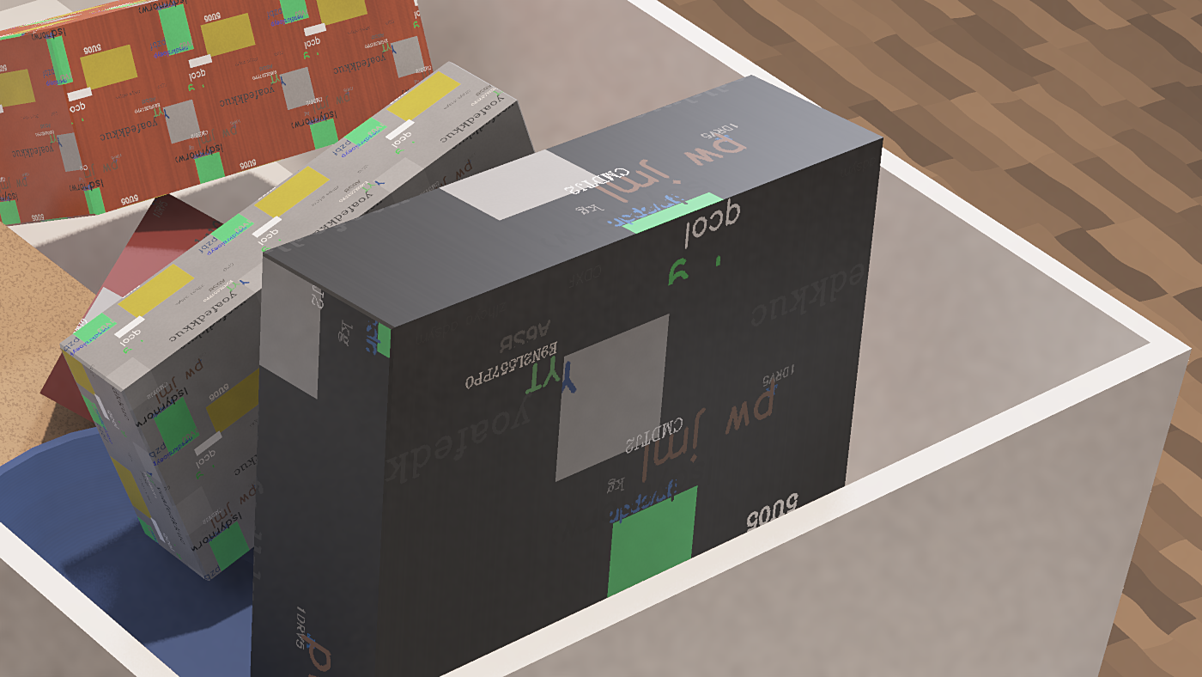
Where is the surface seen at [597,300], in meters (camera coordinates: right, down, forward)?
(-0.001, -0.012, 1.210)

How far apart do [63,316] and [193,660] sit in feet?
0.519

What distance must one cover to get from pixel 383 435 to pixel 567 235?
0.089 m

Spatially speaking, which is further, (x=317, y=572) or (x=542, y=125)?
(x=542, y=125)

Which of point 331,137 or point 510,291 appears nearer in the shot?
point 510,291

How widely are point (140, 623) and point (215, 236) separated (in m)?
0.130

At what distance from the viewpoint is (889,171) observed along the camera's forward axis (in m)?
1.398

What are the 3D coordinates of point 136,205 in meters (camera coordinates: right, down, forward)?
(-0.187, -0.053, 1.613)

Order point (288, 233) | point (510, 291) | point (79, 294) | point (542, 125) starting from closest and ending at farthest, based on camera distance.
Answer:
point (510, 291), point (288, 233), point (79, 294), point (542, 125)

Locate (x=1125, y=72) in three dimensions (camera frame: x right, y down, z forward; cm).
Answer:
(43.2, -21.9, 330.8)

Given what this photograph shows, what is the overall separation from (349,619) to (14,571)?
114 mm

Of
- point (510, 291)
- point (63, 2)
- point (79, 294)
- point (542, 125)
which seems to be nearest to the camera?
point (510, 291)

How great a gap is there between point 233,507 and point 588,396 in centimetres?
14.0

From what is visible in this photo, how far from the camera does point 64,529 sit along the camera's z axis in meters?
1.325

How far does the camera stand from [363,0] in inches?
58.62

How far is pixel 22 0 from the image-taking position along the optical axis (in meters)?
1.728

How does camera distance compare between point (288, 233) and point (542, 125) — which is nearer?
point (288, 233)

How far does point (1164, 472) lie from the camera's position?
9.302ft

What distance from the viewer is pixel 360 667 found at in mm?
1210

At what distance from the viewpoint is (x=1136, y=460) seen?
1.347 metres

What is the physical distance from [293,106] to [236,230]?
18.0 centimetres

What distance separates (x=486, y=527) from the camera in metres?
1.215

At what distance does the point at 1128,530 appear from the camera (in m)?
1.370
